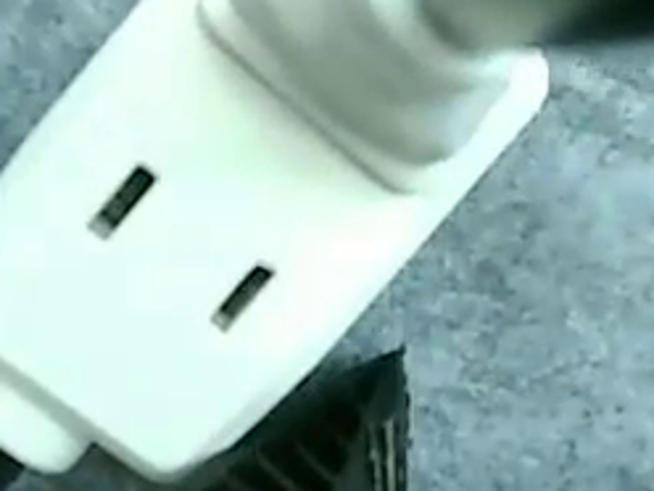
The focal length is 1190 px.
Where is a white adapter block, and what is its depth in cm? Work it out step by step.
Position in the image: (178, 246)
Endpoints: (77, 76), (354, 317)
Span in the image = sqrt((354 - 77)^2 + (317 - 76)^2) = 367 px
True span: about 2.8 cm
Depth = focal length * true span / span in the image = 1190 * 2.8 / 367 = 9.1 cm
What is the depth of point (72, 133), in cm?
8.9
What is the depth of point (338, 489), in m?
0.107
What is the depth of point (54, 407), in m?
0.097
